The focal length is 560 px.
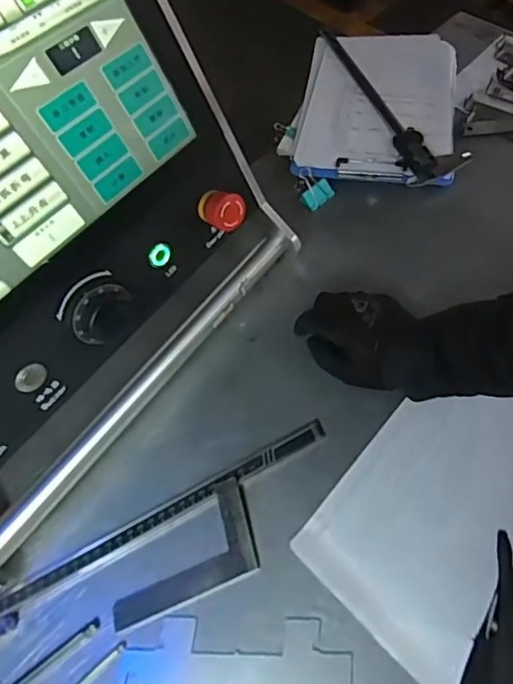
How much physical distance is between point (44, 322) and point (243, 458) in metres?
0.23

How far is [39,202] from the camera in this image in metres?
0.47

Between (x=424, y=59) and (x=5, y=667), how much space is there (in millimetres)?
895

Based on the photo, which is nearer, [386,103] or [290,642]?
[290,642]

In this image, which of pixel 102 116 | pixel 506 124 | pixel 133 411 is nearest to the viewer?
pixel 102 116

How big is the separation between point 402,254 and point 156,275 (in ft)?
0.95

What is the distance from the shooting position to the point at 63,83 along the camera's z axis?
43.9cm

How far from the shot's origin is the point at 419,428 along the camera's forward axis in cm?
57.8

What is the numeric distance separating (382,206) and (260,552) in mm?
414

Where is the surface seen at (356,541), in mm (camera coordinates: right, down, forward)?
(99, 173, 562)

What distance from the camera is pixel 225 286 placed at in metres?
0.66

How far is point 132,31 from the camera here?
0.46 m

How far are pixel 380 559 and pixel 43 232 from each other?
411 mm

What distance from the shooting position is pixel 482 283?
63.6 centimetres

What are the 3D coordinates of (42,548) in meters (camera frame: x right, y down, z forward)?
(-0.188, 0.175, 0.623)

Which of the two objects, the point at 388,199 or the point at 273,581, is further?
the point at 388,199

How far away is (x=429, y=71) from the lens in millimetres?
806

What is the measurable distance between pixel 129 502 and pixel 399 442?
0.27 metres

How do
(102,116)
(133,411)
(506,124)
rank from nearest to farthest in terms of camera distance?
(102,116), (133,411), (506,124)

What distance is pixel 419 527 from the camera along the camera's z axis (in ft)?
1.82

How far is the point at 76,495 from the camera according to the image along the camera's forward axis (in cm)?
64.2

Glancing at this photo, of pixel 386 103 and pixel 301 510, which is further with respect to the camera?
pixel 386 103

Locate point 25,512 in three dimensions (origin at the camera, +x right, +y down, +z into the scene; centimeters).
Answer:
(-20.1, 14.0, 60.7)
